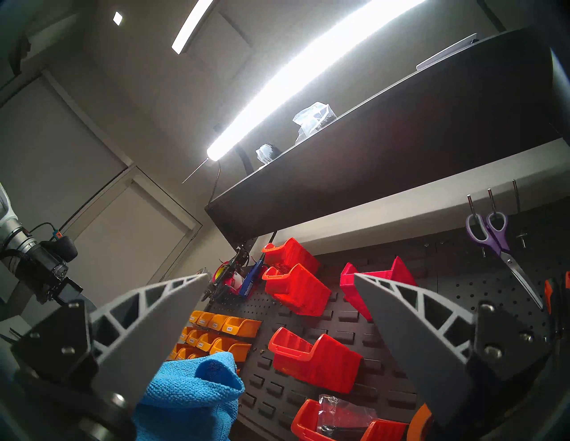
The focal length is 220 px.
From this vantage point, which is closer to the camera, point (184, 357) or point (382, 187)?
point (382, 187)

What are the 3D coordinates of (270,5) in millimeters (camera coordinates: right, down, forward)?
(-77, -1547, 1308)

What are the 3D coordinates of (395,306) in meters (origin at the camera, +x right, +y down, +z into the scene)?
(0.042, 0.032, 0.075)

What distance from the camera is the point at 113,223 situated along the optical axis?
6.745 ft

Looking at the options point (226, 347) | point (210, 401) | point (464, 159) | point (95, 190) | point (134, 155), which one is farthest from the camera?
point (134, 155)

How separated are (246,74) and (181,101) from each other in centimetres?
89.9

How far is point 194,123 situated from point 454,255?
2621mm

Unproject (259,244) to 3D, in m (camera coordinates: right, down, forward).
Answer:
(-0.137, 0.168, 1.370)

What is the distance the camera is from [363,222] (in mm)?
869

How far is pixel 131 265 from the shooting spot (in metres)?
2.086

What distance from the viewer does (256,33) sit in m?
1.496

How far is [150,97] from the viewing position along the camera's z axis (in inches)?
90.06

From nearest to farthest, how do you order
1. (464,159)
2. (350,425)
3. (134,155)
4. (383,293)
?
(383,293), (350,425), (464,159), (134,155)

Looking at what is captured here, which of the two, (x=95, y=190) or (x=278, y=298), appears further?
(x=95, y=190)

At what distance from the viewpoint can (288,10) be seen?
1.304 m

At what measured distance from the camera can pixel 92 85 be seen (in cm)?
209.2

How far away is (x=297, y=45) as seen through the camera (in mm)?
1468

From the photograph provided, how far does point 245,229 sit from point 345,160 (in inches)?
26.61

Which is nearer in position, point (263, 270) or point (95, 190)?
point (263, 270)

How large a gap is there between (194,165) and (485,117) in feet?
9.842

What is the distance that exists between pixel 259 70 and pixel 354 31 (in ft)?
4.719

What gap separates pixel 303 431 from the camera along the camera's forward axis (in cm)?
22.5

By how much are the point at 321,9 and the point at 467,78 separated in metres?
1.430
